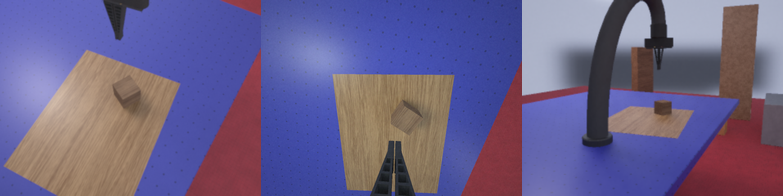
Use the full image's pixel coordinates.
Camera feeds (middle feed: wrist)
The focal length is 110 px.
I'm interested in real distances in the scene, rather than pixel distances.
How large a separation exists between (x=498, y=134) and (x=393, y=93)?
1264 millimetres

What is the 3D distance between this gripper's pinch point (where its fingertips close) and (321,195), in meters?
0.503

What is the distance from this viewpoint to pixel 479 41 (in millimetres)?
261

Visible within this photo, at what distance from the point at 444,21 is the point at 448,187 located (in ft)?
1.689

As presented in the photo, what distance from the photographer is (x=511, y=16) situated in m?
0.246

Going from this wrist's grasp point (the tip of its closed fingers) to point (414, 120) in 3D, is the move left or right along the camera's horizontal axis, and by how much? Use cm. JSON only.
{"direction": "right", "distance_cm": 5.1}

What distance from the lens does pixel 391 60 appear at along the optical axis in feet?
0.912

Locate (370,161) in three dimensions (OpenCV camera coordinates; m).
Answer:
(-0.070, 0.211, 0.358)

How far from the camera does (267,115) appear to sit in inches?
12.91

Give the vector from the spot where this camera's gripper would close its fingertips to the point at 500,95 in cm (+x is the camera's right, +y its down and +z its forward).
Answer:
(29.1, -6.0, 17.6)

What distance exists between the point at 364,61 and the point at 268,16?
0.825ft

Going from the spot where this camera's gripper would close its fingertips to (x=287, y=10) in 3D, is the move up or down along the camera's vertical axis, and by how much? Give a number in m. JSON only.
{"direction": "up", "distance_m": 0.262}

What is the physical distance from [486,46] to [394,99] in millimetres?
263

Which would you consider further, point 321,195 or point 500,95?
point 321,195

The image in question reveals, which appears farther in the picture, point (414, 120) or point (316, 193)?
point (316, 193)

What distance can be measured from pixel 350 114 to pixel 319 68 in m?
0.151

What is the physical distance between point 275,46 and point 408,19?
34.5 cm

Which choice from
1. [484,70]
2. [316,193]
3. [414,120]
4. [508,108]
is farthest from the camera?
[508,108]

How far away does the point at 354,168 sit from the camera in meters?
0.367

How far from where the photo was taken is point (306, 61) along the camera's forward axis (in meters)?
0.285

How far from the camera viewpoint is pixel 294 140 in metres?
0.347

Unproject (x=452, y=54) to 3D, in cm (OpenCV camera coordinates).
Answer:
(15.2, -10.9, 27.0)

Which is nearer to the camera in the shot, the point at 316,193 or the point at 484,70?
the point at 484,70

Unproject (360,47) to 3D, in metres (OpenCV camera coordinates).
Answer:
(-0.079, -0.129, 0.272)

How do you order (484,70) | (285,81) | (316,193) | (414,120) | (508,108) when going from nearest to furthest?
1. (414,120)
2. (484,70)
3. (285,81)
4. (316,193)
5. (508,108)

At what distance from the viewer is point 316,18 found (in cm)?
25.9

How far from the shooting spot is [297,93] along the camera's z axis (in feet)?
1.007
